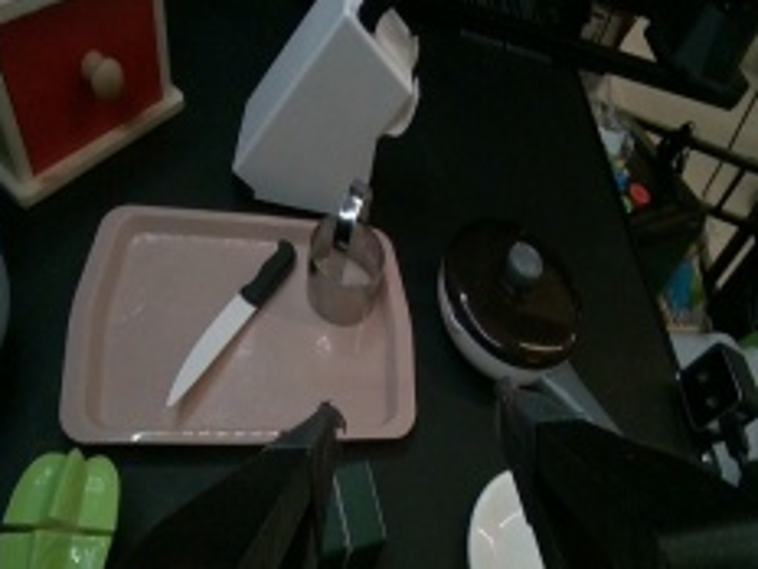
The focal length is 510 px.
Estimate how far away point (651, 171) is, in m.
0.940
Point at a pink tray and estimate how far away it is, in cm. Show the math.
Pixel: (155, 279)
Opposite edges: (70, 322), (410, 335)
Size in pixels = √((410 − 70)² + (335 − 322)²) = 340 px
Physical size ≈ 23.0 cm
Distance = focal length × physical size ÷ size in pixels = 510 × 23.0 ÷ 340 = 34.5 cm
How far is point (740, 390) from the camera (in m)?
0.388
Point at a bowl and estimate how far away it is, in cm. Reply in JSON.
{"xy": [1, 295], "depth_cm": 29.1}
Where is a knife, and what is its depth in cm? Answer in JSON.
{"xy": [272, 273], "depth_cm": 38.7}
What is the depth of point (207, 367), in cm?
34.5
